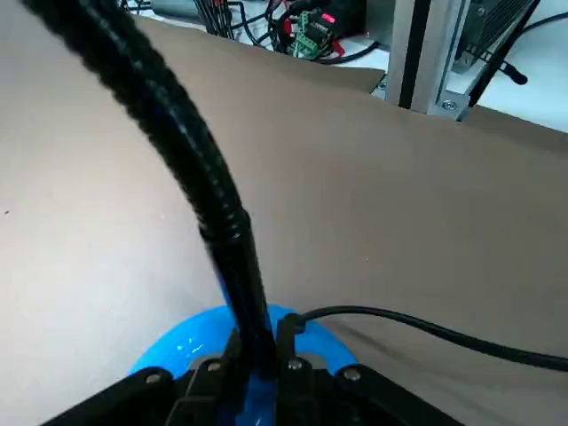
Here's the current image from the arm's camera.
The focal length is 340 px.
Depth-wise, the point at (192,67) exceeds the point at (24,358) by 18.1cm.
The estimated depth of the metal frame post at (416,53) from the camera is 25.2cm.
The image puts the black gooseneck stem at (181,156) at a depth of 6.1cm.
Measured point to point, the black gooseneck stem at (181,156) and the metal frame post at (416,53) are 24.7cm apart.
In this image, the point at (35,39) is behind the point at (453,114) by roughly 21.7cm.
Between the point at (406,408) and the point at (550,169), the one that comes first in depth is the point at (406,408).
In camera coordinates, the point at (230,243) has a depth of 7.6cm.
